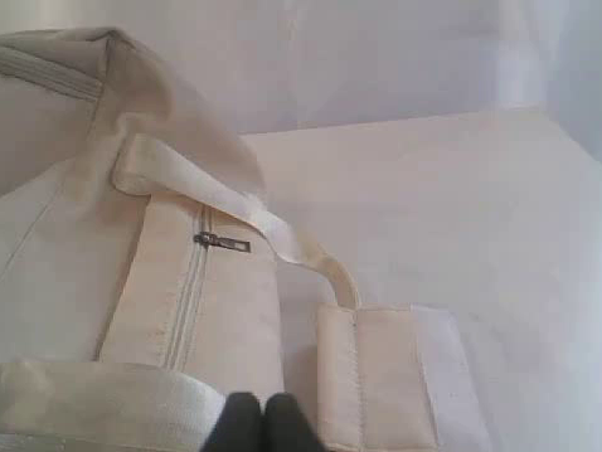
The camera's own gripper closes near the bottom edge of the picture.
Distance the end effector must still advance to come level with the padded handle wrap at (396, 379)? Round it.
20 cm
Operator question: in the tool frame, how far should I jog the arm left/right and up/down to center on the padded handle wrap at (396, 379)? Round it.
right: 8 cm, down: 10 cm
